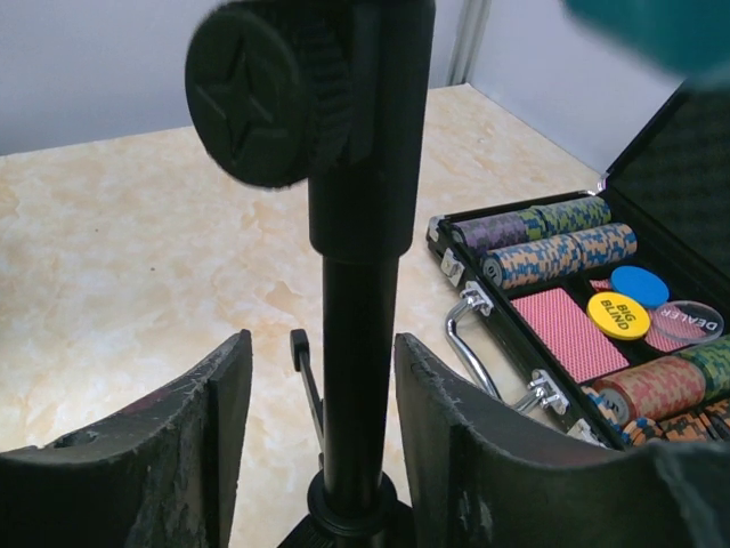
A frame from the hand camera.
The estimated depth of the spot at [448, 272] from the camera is 17.8 inches.
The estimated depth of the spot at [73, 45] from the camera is 21.7 inches.
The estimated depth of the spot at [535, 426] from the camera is 3.3 inches.
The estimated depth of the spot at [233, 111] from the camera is 2.5 inches.
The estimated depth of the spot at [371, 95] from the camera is 2.9 inches.
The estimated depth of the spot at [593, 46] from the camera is 25.6 inches.
